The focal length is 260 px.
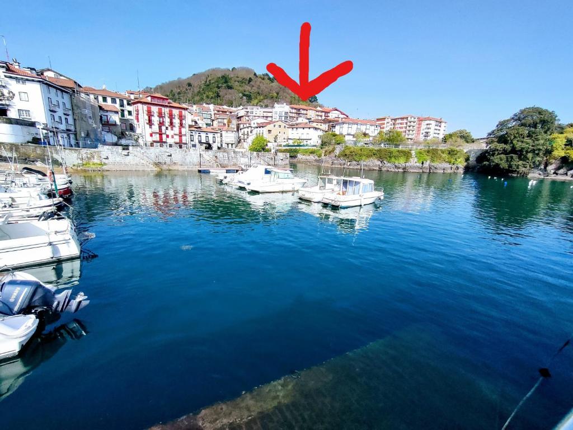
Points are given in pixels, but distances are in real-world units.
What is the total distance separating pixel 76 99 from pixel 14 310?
6202 centimetres

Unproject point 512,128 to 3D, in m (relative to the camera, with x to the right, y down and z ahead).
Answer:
(60.68, -23.18, 68.56)

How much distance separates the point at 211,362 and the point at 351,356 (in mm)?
3954

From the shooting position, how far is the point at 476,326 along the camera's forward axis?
9367 millimetres

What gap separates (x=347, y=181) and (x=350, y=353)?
76.7 feet

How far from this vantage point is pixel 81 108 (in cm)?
5394

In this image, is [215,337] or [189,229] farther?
[189,229]

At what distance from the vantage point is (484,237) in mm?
19781

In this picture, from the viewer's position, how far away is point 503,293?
11.8m

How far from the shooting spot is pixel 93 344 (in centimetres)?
770

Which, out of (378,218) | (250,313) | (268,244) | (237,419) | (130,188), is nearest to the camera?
(237,419)

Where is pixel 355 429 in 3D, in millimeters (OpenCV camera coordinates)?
(1443, 4517, 5383)

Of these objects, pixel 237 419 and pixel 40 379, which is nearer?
pixel 237 419

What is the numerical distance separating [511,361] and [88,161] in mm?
59554

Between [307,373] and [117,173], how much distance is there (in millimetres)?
51937

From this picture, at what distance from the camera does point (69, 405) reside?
5820 mm

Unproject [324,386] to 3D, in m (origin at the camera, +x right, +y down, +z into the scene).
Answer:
(0.93, 4.21, 6.28)

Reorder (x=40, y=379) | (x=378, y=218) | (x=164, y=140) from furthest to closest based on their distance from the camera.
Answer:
(x=164, y=140), (x=378, y=218), (x=40, y=379)

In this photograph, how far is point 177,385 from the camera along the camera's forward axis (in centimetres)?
639

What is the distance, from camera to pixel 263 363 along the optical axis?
722 cm

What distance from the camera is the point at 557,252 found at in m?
17.3

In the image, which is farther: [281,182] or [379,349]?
[281,182]

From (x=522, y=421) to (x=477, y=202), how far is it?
3525 centimetres
